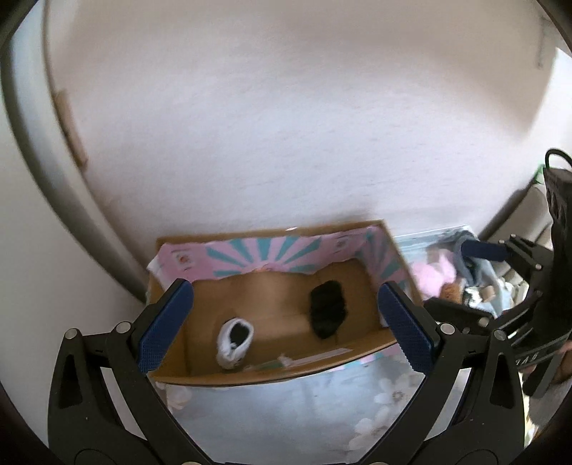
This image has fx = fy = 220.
Q: Could you estimate how far the spot at column 339, row 147 is from the camera, in cm? Roughly is fine.
A: 21 centimetres
Q: Between the spot at column 105, row 198 and the spot at column 128, row 76, which is at greater depth?
A: The spot at column 105, row 198
Q: How far apart are the spot at column 105, row 198 and the spot at column 458, row 174 in real space, point to point, in cm? Roughly is fine.
A: 49 centimetres
Q: the spot at column 417, row 103 vs the spot at column 246, row 199, which is further away
A: The spot at column 246, row 199
